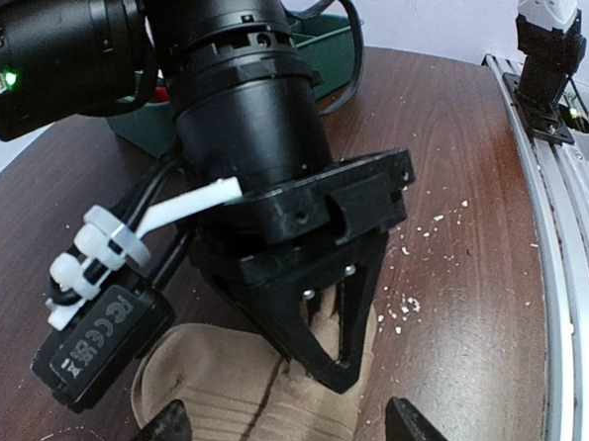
Is the tan-brown sock seen at (221, 370) to your left, gripper-wise? Answer: Yes
fingertips to the tan-brown sock seen at (221, 370), forward component along the gripper's axis only? Roughly is fine. Tell me briefly. Answer: 6cm forward.
